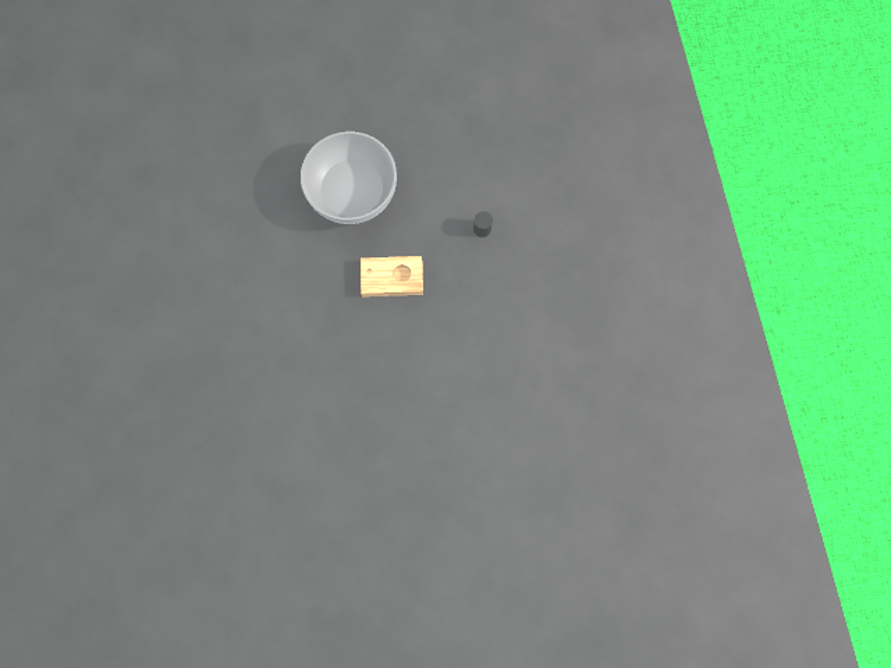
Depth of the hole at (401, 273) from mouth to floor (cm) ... 0.9cm
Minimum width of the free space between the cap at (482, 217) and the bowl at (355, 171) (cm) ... 9.5cm
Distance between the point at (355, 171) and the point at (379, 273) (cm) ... 13.2cm
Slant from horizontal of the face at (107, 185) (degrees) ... 0 degrees
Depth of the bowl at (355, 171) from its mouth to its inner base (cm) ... 3.4cm
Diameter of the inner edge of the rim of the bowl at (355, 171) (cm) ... 10.3cm
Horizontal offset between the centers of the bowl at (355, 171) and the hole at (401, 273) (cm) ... 12.3cm
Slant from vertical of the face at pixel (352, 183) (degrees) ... 90 degrees
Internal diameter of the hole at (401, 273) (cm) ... 2.1cm
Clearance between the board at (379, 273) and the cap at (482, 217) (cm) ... 6.9cm
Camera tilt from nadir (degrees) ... 14 degrees
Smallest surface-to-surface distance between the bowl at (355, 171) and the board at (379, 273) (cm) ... 3.9cm
